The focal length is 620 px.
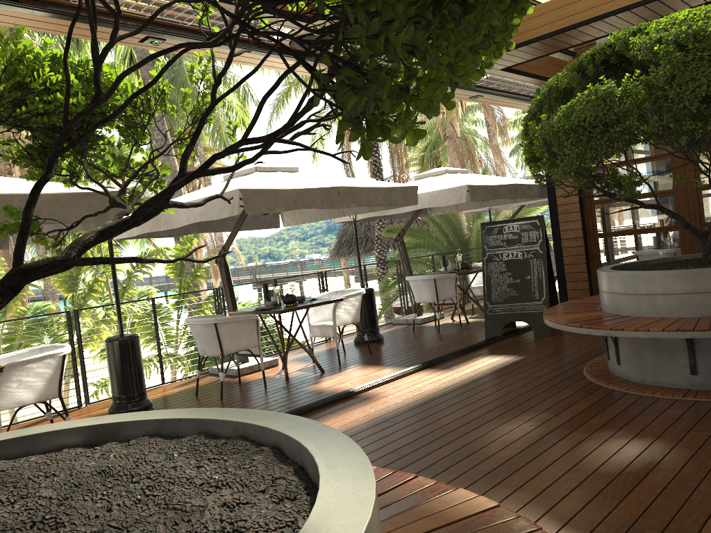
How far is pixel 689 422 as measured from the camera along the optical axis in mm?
3687

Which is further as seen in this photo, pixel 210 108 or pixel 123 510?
pixel 210 108

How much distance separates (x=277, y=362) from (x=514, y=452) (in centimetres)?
415

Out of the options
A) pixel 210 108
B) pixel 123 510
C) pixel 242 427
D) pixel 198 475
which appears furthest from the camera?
pixel 210 108

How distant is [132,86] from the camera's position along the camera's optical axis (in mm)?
2260

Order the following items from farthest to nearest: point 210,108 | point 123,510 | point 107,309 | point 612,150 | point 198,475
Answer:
point 107,309 → point 612,150 → point 210,108 → point 198,475 → point 123,510

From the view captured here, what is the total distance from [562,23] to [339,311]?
3.67 meters

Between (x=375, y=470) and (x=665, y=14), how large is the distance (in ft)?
16.7

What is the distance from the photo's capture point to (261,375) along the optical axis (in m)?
6.76

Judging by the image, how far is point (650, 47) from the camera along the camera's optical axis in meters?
3.91

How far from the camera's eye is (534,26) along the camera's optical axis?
569cm

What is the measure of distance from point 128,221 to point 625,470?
2.75m

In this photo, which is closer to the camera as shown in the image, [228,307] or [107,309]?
[228,307]

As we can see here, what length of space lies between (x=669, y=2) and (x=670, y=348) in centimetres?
287

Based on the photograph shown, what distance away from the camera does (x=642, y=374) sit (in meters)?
4.57

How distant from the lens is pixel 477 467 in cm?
338

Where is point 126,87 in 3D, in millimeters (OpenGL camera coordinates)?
(-836, 610, -2248)

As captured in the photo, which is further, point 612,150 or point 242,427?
point 612,150

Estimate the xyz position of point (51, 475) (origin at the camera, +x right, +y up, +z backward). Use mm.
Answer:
(-698, -507, -1410)

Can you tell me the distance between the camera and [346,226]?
1065 inches

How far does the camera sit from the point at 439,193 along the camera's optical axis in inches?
306

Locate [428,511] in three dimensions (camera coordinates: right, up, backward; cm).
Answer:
(20, -72, -172)

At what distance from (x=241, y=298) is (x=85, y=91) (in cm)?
5910
